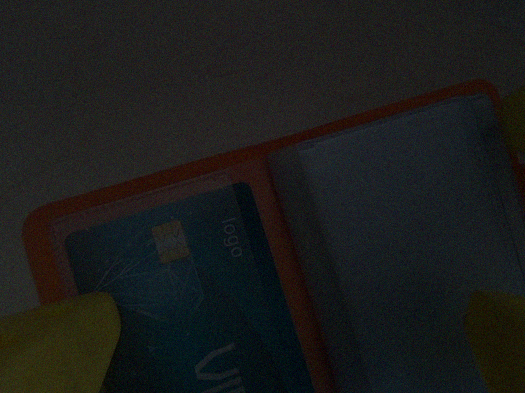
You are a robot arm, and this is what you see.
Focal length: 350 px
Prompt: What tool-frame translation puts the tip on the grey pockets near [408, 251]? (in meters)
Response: right by 0.036m, up by 0.007m and forward by 0.016m

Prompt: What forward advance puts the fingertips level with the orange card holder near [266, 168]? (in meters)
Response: 0.032m

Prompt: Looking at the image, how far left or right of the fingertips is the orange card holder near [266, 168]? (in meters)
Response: left by 0.007m

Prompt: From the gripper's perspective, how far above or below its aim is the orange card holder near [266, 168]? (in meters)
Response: up by 0.028m

